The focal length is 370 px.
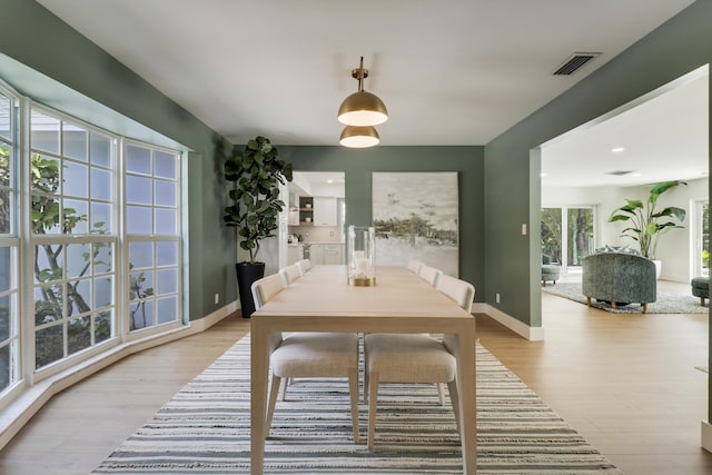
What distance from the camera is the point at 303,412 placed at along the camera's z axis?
222cm

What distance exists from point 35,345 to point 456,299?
107 inches

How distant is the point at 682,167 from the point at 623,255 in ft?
9.56

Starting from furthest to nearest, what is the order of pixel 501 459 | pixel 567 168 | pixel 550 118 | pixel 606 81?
1. pixel 567 168
2. pixel 550 118
3. pixel 606 81
4. pixel 501 459

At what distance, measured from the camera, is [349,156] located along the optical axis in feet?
16.8

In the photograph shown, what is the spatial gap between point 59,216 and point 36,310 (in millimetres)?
682

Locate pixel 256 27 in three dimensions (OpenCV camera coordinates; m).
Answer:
(-0.60, -1.26, 2.19)

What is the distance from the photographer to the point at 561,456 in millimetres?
1804

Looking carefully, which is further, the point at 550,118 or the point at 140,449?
the point at 550,118

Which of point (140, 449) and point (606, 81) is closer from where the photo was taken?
point (140, 449)

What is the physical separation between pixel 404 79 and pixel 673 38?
1652 millimetres

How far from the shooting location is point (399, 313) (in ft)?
5.27

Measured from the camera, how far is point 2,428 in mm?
1892

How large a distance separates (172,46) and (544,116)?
3253 mm

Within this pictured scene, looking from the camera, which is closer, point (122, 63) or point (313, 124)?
point (122, 63)

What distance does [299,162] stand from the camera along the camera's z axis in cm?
507

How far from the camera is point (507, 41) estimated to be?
92.4 inches

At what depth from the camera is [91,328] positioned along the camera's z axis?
2992mm

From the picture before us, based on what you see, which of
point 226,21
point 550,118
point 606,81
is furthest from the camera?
point 550,118

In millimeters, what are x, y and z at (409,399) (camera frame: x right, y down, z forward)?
(353, 1063, 2398)

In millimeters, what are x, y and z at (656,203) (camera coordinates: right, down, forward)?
(7125, -817, 8680)

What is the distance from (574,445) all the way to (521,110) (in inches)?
119

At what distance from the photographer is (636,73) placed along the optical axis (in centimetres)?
237
